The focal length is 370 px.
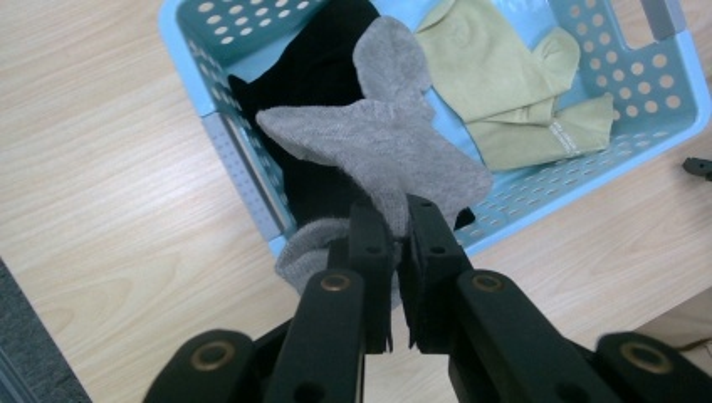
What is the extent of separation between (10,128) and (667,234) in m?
0.56

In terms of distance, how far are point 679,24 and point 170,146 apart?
1.187 ft

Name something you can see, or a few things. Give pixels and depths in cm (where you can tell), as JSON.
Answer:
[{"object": "light blue basket", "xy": [202, 51]}, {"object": "black sock", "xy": [324, 62], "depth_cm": 27.0}, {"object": "grey sock", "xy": [382, 151]}, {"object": "pale yellow-green sock", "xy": [511, 93], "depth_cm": 29.2}]

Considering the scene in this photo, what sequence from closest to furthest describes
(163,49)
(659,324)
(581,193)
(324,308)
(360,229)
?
(324,308) < (360,229) < (581,193) < (163,49) < (659,324)

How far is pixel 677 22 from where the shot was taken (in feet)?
0.77

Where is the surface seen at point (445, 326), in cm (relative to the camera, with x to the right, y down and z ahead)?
(2.0, 2.8, 8.2)

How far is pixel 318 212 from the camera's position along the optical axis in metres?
0.28

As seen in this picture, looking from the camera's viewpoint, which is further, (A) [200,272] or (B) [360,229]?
(A) [200,272]

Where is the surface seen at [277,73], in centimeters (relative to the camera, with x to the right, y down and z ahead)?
(-5.5, -9.1, 25.6)

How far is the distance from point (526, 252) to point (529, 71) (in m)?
0.15

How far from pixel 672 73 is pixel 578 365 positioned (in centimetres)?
28.9

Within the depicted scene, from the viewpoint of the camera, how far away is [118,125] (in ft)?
0.90

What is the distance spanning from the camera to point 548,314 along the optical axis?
0.33 m

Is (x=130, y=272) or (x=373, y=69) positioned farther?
(x=130, y=272)

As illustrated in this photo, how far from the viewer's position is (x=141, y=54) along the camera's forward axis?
0.891ft

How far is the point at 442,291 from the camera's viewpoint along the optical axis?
0.261 ft

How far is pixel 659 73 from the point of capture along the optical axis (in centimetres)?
25.3

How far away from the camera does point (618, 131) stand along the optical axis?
293 millimetres
